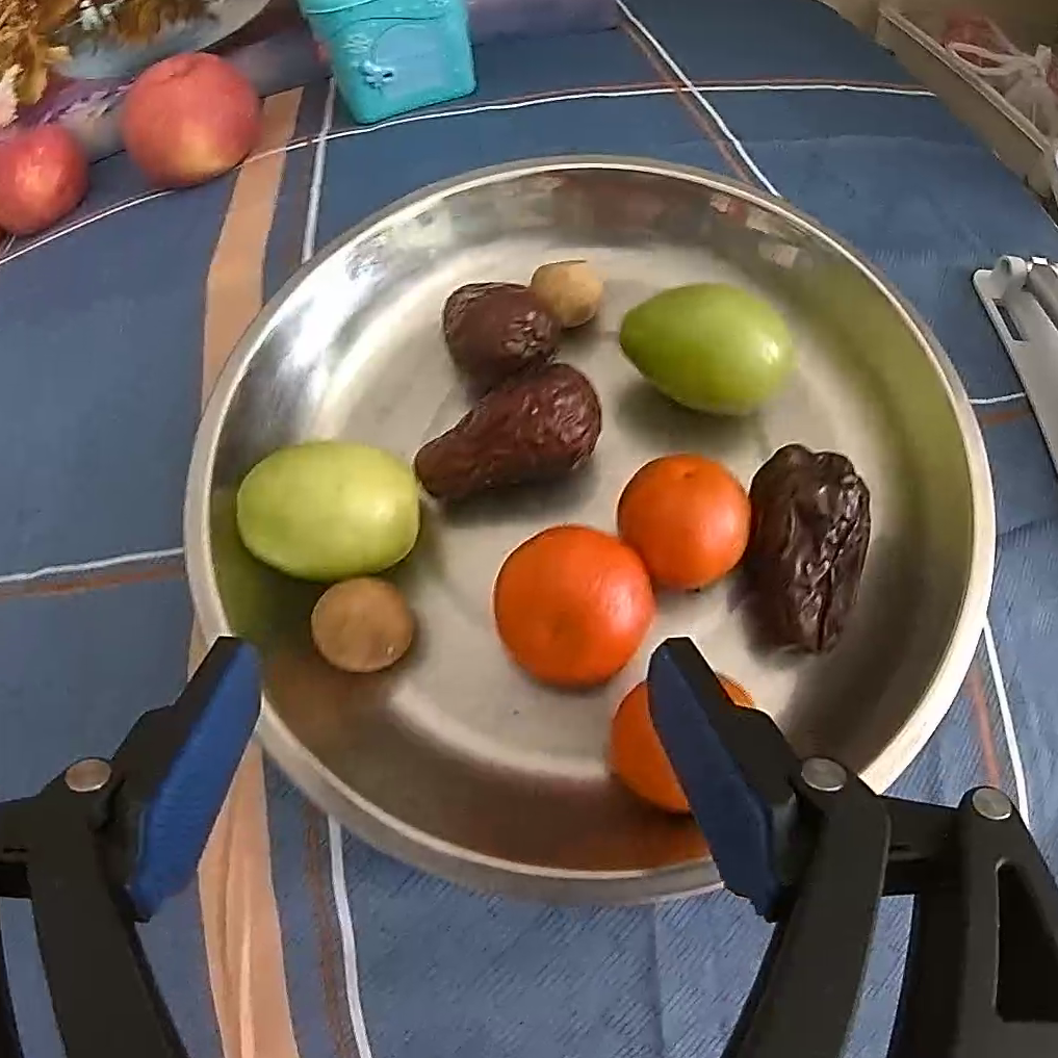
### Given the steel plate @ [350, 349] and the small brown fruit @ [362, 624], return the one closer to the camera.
small brown fruit

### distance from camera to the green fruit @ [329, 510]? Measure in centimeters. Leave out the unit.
16.0

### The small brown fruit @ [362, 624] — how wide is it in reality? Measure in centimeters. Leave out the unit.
2.7

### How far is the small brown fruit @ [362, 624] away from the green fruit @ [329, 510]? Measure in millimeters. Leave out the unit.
30

